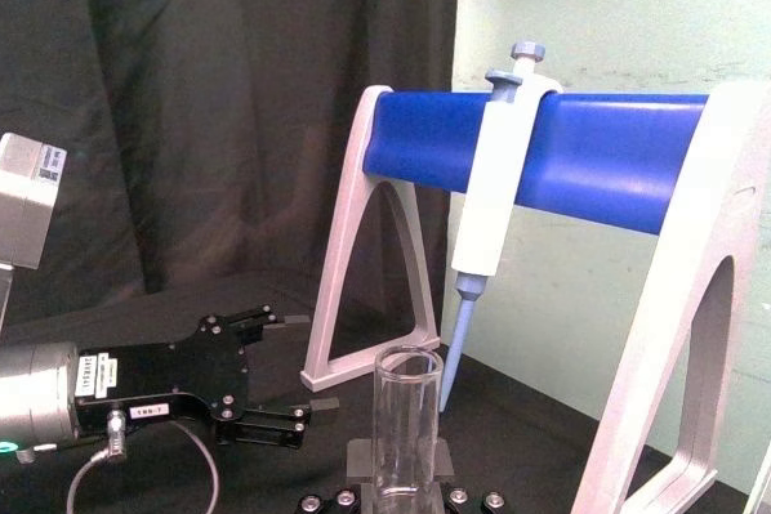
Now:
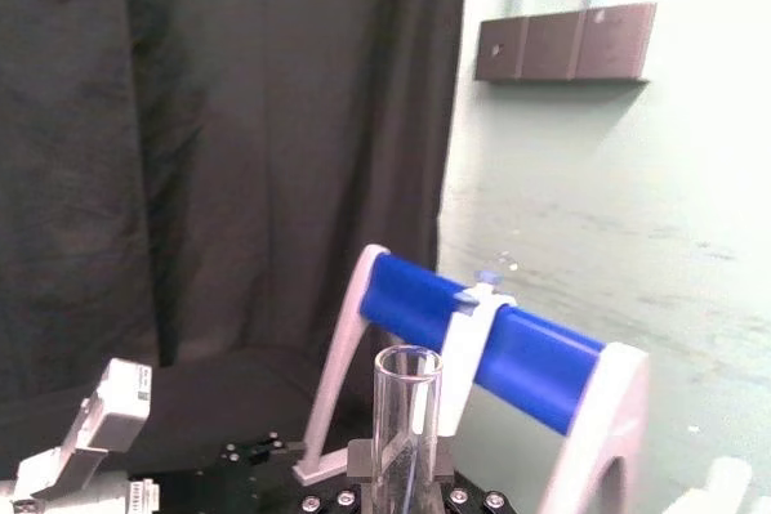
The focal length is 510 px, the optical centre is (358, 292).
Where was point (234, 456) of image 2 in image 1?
[216, 329]
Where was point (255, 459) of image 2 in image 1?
[245, 334]
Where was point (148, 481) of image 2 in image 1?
[104, 355]
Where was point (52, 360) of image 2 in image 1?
[20, 284]
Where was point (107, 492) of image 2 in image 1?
[44, 362]
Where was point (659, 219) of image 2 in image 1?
[716, 57]
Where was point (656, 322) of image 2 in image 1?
hidden
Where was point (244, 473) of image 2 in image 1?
[229, 346]
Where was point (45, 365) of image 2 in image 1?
[13, 290]
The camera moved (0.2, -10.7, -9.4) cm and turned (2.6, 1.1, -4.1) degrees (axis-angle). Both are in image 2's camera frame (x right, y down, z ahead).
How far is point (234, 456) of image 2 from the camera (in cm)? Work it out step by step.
Same point in image 1: (216, 329)
Lens distortion: small
Corrected for the turn = (216, 329) rotated by (-2.6, -1.1, 4.1) degrees = (202, 342)
Disparity in y = 342 - 456 = -114 px
Pixels from centre = 342 - 292 = 50 px
Depth = (focal length * move down - pixels from centre * move ahead) / disparity = (510 * (-10.7) - 50 * (-9.4)) / (-114) = (-5457 - (-470)) / (-114) = -4987 / (-114) = 43.7 cm
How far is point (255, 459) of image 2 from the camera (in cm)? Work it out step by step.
Same point in image 1: (245, 334)
Lens distortion: small
Corrected for the turn = (245, 334) rotated by (-2.6, -1.1, 4.1) degrees = (231, 349)
Disparity in y = 349 - 459 = -110 px
Pixels from centre = 349 - 292 = 57 px
Depth = (focal length * move down - pixels from centre * move ahead) / disparity = (510 * (-10.7) - 57 * (-9.4)) / (-110) = (-5457 - (-535.8)) / (-110) = -4921.2 / (-110) = 44.7 cm
